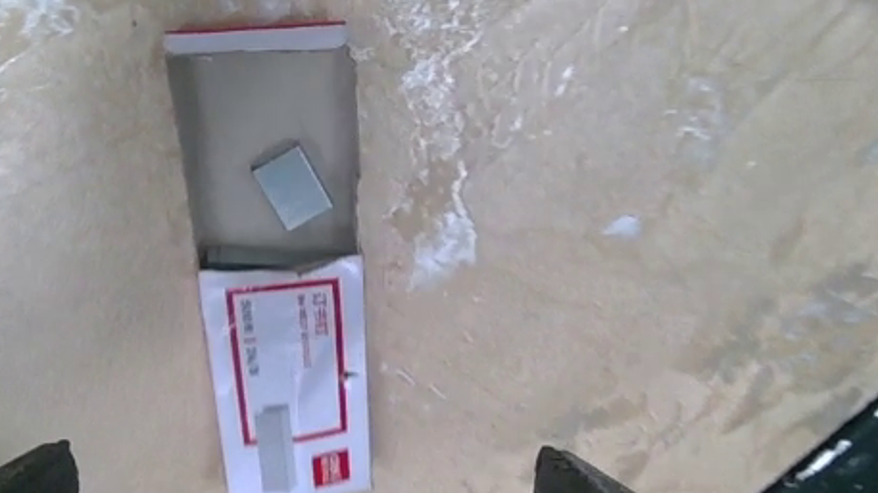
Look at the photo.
The open red-and-white box at 291,390 closer than 8 centimetres to the fingertips?
yes

